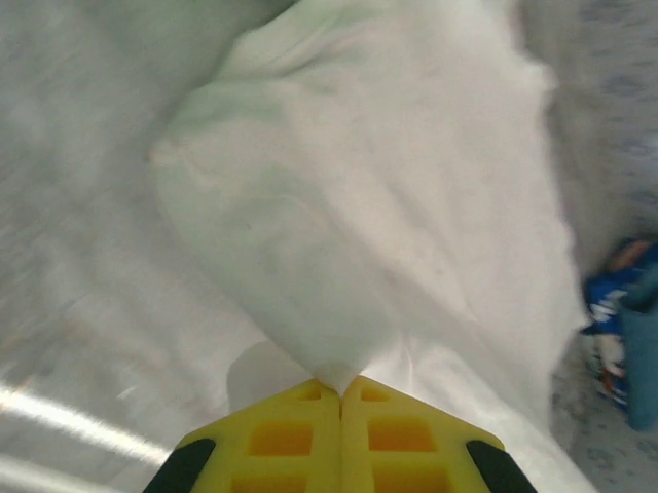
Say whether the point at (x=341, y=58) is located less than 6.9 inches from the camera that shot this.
No.
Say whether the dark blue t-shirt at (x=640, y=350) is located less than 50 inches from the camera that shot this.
Yes.
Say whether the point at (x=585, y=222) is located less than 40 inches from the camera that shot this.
Yes.
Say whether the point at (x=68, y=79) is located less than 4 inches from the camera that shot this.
No.
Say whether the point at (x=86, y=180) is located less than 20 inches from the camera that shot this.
Yes.
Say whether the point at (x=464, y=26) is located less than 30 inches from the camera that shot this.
Yes.
